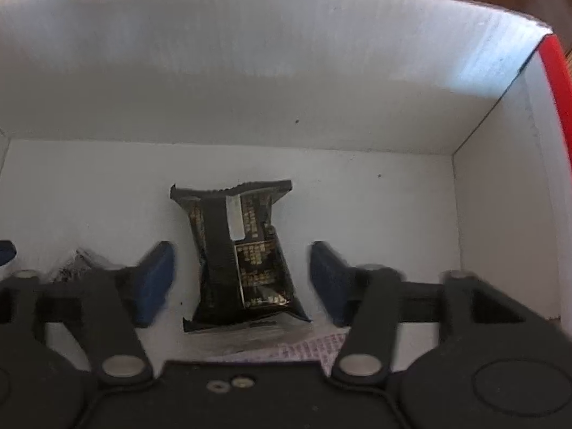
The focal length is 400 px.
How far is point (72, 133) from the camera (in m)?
0.216
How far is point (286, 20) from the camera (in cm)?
13.7
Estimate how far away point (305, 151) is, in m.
0.215
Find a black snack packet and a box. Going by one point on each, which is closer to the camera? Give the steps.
Black snack packet: pixel (245, 281), depth ≈ 16.0 cm
Box: pixel (424, 125), depth ≈ 18.5 cm
Compare the depths: 16.0 < 18.5
Closer: black snack packet
